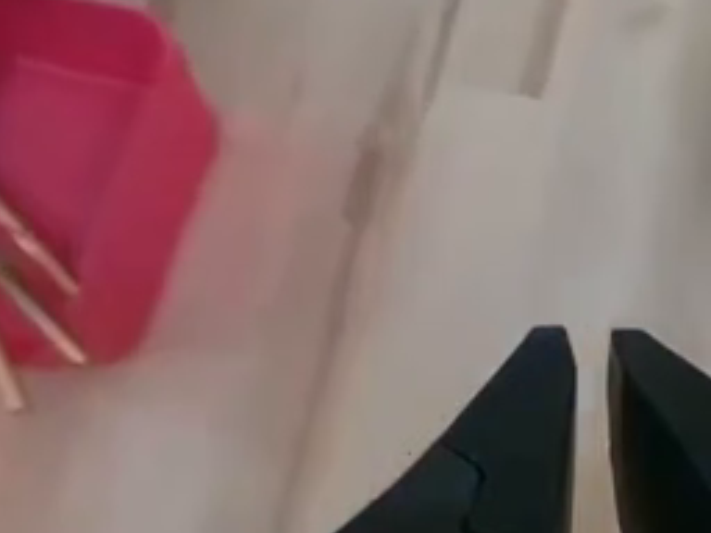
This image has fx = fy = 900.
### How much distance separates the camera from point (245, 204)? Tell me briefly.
About 36.6 centimeters from the camera.

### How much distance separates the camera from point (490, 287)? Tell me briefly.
About 33.7 centimeters from the camera.

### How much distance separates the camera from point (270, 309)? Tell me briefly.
About 35.4 centimeters from the camera.

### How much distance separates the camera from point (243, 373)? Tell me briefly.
About 35.2 centimeters from the camera.

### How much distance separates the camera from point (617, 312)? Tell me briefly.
About 32.3 centimeters from the camera.

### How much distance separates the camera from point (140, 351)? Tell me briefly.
About 36.3 centimeters from the camera.

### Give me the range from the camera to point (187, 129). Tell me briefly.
Estimated at 34.4 centimeters.

